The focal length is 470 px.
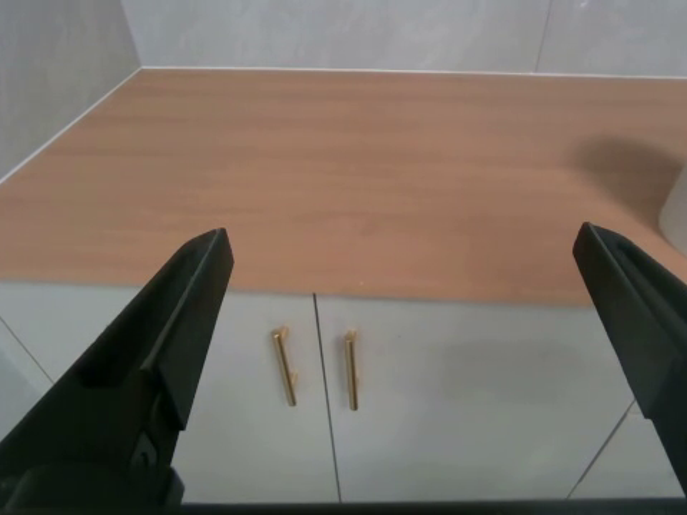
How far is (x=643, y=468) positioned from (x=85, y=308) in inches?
33.57

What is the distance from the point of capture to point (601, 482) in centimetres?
78.5

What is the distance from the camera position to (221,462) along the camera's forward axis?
2.807 ft

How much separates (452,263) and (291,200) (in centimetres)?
21.4

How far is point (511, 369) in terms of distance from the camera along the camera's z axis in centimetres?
54.7

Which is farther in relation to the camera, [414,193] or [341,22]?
[341,22]

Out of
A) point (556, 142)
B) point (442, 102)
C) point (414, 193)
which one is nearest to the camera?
point (414, 193)

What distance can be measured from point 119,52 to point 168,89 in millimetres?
117

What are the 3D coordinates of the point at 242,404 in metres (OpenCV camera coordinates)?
(-0.144, 0.210, 0.672)

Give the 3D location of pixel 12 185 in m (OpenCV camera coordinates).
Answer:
(-0.428, -0.093, 0.621)

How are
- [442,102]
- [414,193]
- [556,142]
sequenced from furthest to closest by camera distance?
[442,102] → [556,142] → [414,193]

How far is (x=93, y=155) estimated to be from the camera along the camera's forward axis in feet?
2.211

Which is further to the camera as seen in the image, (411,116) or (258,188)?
(411,116)

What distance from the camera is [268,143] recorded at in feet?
2.254

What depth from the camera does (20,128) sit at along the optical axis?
663mm

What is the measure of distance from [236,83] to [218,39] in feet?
0.344

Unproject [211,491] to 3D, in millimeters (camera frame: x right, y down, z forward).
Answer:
(-286, 507, 1011)

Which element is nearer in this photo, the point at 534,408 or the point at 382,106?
the point at 534,408

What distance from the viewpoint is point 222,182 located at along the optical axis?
1.993ft

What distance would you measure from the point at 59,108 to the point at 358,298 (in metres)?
0.585

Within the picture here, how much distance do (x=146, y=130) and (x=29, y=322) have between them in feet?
1.062

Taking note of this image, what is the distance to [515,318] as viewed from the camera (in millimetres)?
472

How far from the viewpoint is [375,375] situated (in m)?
0.581
